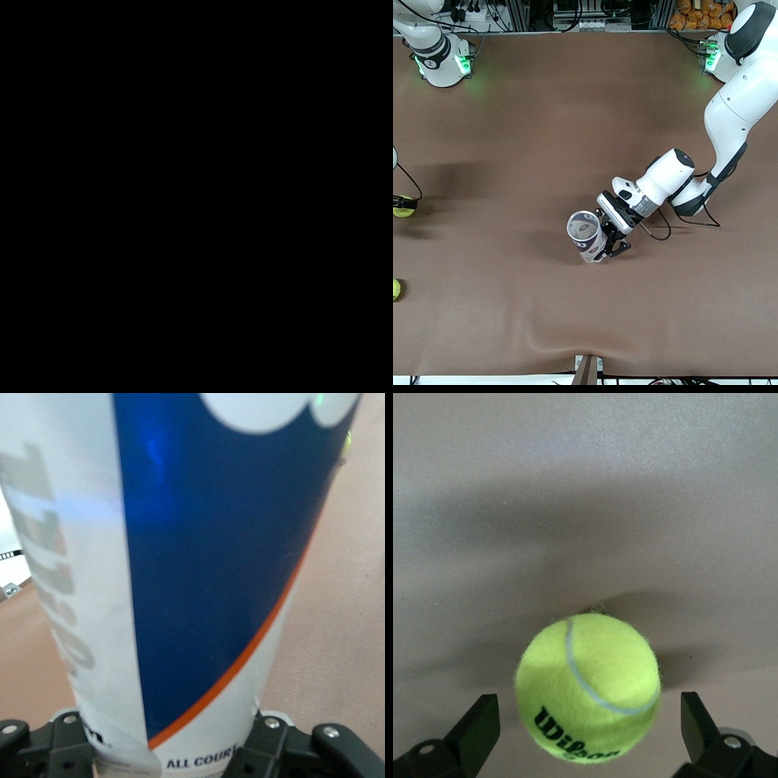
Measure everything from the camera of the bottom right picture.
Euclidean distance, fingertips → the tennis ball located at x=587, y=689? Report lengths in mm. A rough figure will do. roughly 43 mm
